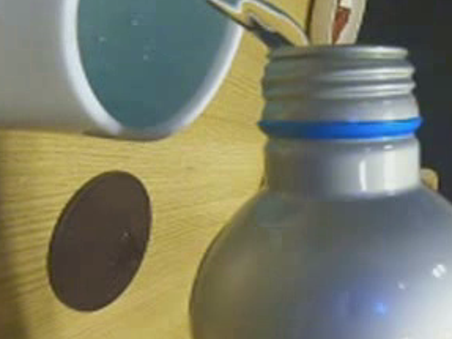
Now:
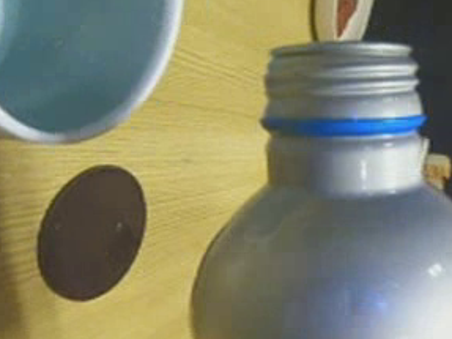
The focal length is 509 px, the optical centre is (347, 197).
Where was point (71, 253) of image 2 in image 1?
[80, 261]
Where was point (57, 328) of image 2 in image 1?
out of view
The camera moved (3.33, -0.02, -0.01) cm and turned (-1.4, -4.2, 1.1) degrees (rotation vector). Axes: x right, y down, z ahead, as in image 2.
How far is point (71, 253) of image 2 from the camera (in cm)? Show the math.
Match in image 1: (80, 261)
Lens distortion: too large to triangulate
Depth by eye ≈ 28.5 cm
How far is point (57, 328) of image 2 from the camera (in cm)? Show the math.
Match in image 1: out of view, so can't triangulate
Depth by eye ≈ 27.6 cm
